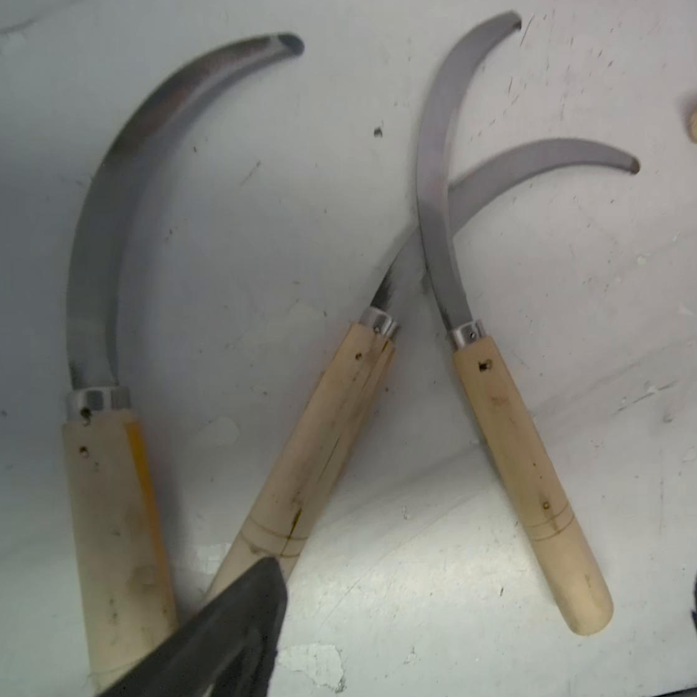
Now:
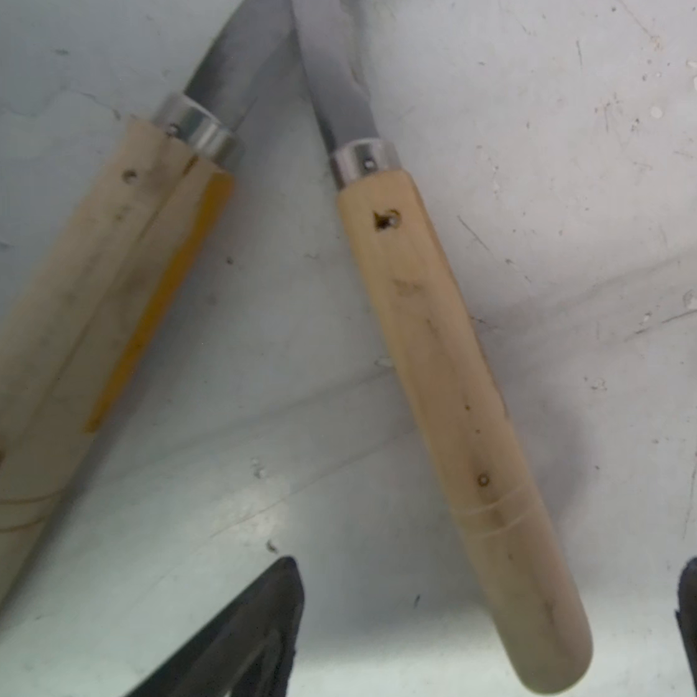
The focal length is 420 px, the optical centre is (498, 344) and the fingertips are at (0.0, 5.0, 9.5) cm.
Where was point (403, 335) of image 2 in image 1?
[496, 427]
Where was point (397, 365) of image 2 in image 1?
[491, 443]
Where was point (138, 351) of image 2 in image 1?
[351, 448]
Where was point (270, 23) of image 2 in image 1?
[413, 261]
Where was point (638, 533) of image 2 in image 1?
[632, 537]
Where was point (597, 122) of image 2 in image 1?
[585, 289]
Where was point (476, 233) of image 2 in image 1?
[522, 360]
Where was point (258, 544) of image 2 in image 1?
[407, 561]
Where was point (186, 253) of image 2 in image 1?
[376, 391]
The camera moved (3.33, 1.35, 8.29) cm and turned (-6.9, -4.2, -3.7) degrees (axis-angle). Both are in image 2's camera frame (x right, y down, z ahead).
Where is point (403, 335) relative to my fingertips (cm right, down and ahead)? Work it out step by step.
Match in image 1: (496, 427)
Lens distortion: small
Without the rotation = (496, 427) rotated by (6.9, 4.2, 3.7) degrees = (523, 376)
Disparity in x = 523 − 403 = 120 px
Pixels from centre = 523 − 498 = 25 px
Depth = (focal length × move right − pixels from centre × move ahead) ÷ disparity = (420 × 3.33 − 25 × 8.29) ÷ 120 = (1398.6 − 207.25) ÷ 120 = 1191.35 ÷ 120 = 9.9 cm
Right of the camera = (x − centre x) × depth ÷ focal length = (403 − 498) × 9.9 ÷ 420 = -2.2 cm
Down from the camera = (y − centre y) × depth ÷ focal length = (335 − 344) × 9.9 ÷ 420 = -0.2 cm
From the fingertips = (right, down, depth) − fingertips = (-2.2, -0.2, 9.9) − (0.0, 5.0, 9.5) = (-2.2, -5.2, 0.4) cm
Would the fingertips close on that exact spot? no
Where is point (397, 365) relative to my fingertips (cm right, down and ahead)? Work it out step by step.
Match in image 1: (491, 443)
Lens distortion: small
Without the rotation = (491, 443) rotated by (6.9, 4.2, 3.7) degrees = (517, 391)
Disparity in x = 517 − 397 = 120 px
Pixels from centre = 517 − 498 = 19 px
Depth = (focal length × move right − pixels from centre × move ahead) ÷ disparity = (420 × 3.33 − 19 × 8.29) ÷ 120 = (1398.6 − 157.51) ÷ 120 = 1241.09 ÷ 120 = 10.3 cm
Right of the camera = (x − centre x) × depth ÷ focal length = (397 − 498) × 10.3 ÷ 420 = -2.5 cm
Down from the camera = (y − centre y) × depth ÷ focal length = (365 − 344) × 10.3 ÷ 420 = 0.5 cm
From the fingertips = (right, down, depth) − fingertips = (-2.5, 0.5, 10.3) − (0.0, 5.0, 9.5) = (-2.5, -4.5, 0.8) cm
Would the fingertips close on that exact spot? no
